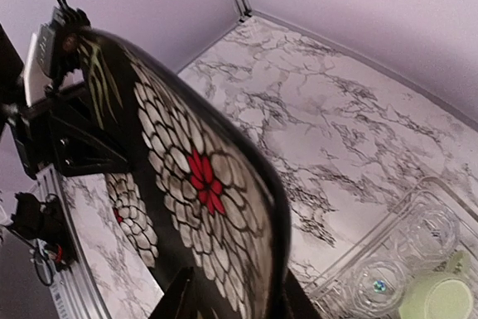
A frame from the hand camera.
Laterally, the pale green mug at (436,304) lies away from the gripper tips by 204 millimetres right.
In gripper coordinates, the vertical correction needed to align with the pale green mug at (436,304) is 145 millimetres down.
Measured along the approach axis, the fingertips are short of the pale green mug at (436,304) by 34 millimetres.
